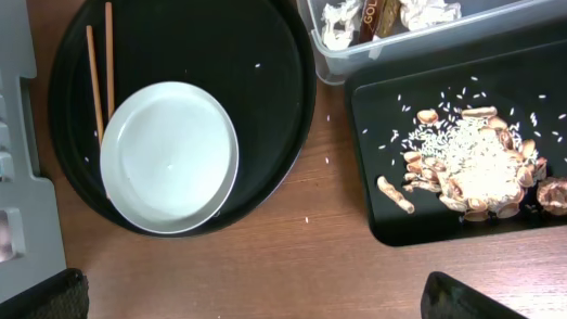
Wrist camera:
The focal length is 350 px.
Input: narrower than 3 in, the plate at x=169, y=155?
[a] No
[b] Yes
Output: [a] No
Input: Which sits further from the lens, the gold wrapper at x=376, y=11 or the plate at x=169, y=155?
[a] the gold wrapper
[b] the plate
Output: [b] the plate
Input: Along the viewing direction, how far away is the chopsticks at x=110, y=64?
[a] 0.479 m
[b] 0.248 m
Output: [a] 0.479 m
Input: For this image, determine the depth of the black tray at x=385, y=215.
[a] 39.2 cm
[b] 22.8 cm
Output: [a] 39.2 cm
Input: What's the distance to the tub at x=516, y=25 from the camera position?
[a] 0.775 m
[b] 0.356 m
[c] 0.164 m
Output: [b] 0.356 m
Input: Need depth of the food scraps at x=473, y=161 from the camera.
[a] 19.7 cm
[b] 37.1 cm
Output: [b] 37.1 cm
